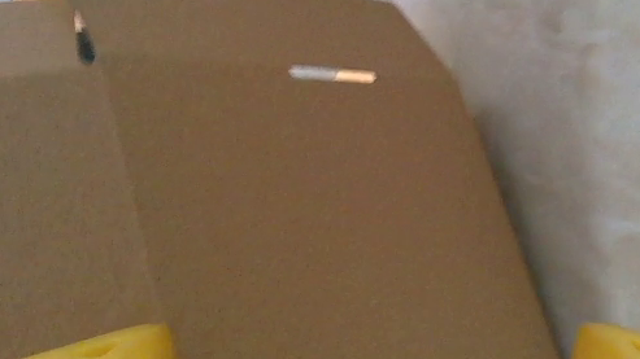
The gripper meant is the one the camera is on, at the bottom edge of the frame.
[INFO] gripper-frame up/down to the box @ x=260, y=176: Up 0.7 cm
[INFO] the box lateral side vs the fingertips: Left
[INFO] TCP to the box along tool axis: 5.4 cm
